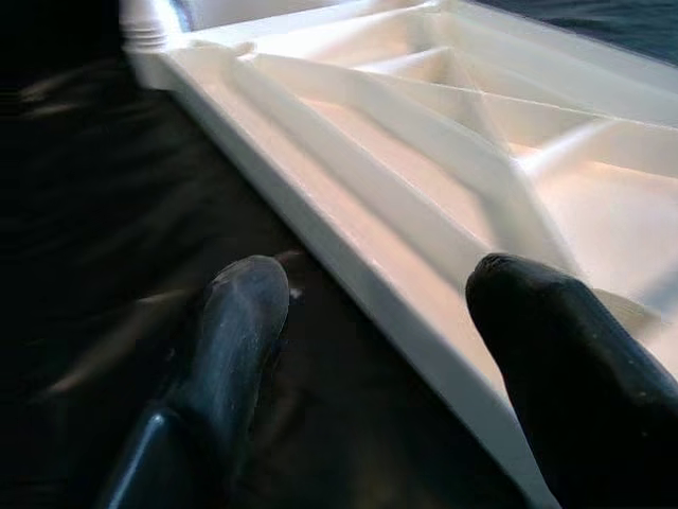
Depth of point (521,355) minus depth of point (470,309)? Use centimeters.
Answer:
I'd say -2.3cm.
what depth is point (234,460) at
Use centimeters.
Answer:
Point (234,460) sits about 6.7cm away.
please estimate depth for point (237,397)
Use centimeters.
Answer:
6.7cm from the camera.
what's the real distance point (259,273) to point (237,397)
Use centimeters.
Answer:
Close to 2.8cm.
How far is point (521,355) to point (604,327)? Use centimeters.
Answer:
Straight line: 1.8cm.
